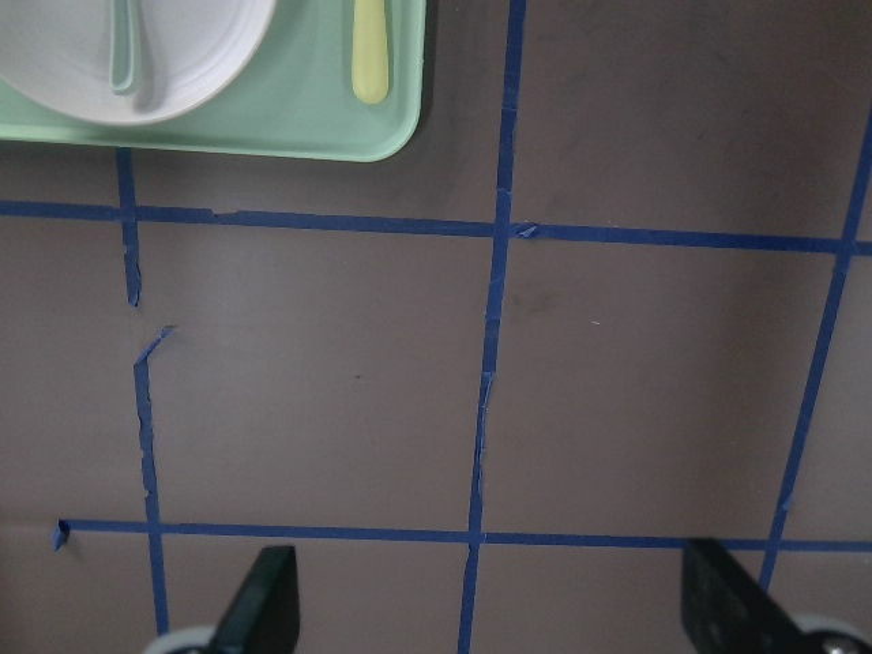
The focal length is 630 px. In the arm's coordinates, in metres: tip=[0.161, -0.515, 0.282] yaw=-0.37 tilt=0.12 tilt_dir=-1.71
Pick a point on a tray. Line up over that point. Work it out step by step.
Tray: pixel (273, 130)
Spot straight below the gripper: (446, 321)
Error right in the picture ≈ -0.107 m
Error up in the picture ≈ 0.129 m
Picture right, in the arm's axes = (cos(yaw), sin(yaw)) = (cos(-0.37), sin(-0.37)) = (0.932, -0.362)
Picture up, in the arm's axes = (-sin(yaw), cos(yaw)) = (0.362, 0.932)
Move = error right * picture right + error up * picture up = -0.107 * (0.932, -0.362) + 0.129 * (0.362, 0.932) = (-0.053, 0.159) m
Goal = tip + move = (0.161, -0.515) + (-0.053, 0.159) = (0.108, -0.356) m
Length of the move = sqrt((-0.053)^2 + 0.159^2) = 0.168 m
Lined up to begin with (within 0.02 m)? 0.168 >= 0.02, so no
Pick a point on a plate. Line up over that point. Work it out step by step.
Plate: pixel (205, 48)
Spot straight below the gripper: (446, 321)
Error right in the picture ≈ -0.143 m
Error up in the picture ≈ 0.177 m
Picture right, in the arm's axes = (cos(yaw), sin(yaw)) = (cos(-0.37), sin(-0.37)) = (0.932, -0.362)
Picture up, in the arm's axes = (-sin(yaw), cos(yaw)) = (0.362, 0.932)
Move = error right * picture right + error up * picture up = -0.143 * (0.932, -0.362) + 0.177 * (0.362, 0.932) = (-0.069, 0.217) m
Goal = tip + move = (0.161, -0.515) + (-0.069, 0.217) = (0.092, -0.298) m
Length of the move = sqrt((-0.069)^2 + 0.217^2) = 0.228 m
Lined up to begin with (within 0.02 m)? 0.228 >= 0.02, so no
